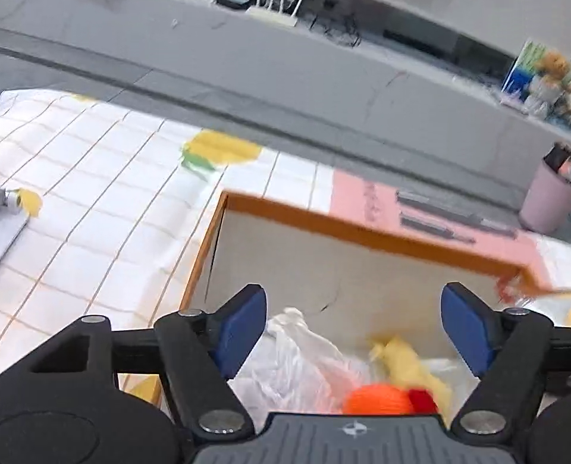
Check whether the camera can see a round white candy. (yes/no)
No

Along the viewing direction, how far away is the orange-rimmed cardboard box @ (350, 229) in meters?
0.26

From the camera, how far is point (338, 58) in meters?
1.45

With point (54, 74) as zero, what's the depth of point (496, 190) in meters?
0.23

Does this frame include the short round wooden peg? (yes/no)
No

